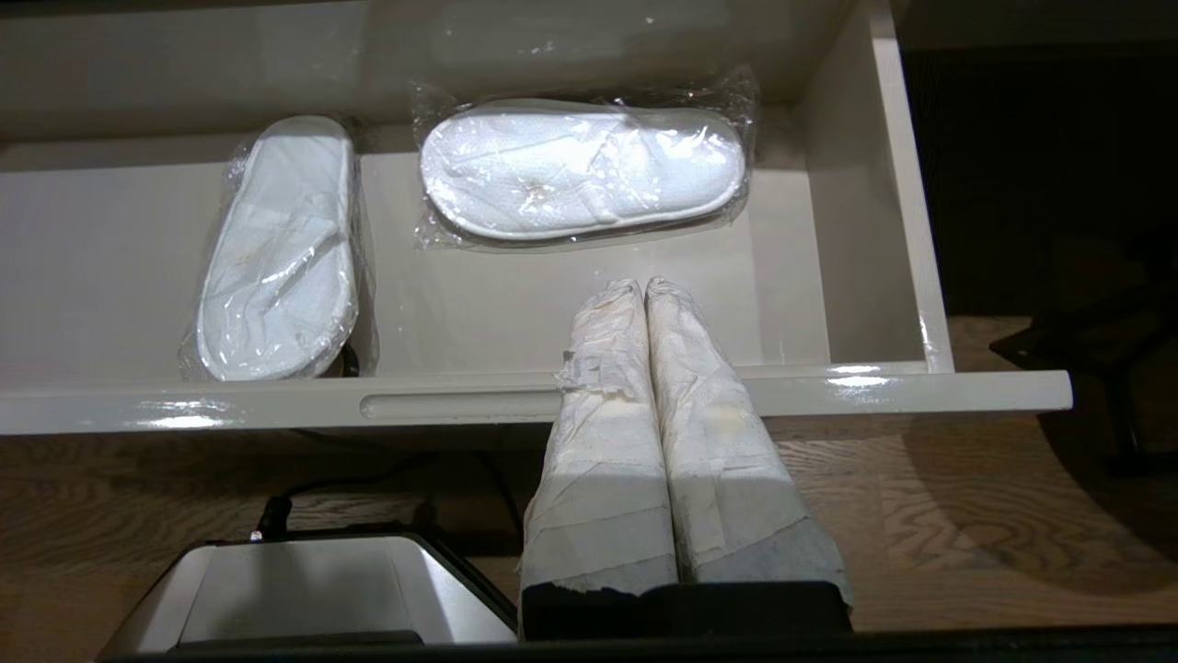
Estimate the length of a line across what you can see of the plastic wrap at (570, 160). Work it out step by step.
Physical size ≈ 28.7 cm
Edge pixels: (421, 168), (752, 151)
Size in pixels = √((752 − 421)² + (168 − 151)²) = 331 px
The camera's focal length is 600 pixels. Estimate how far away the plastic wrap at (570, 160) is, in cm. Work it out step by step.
Depth = focal length × physical size ÷ size in pixels = 600 × 28.7 ÷ 331 = 52.0 cm
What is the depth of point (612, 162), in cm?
50.6
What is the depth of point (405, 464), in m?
0.876
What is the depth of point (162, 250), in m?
0.538
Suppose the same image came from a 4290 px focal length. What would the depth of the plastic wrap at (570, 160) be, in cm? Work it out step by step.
Depth = focal length × physical size ÷ size in pixels = 4290 × 28.7 ÷ 331 = 372.0 cm
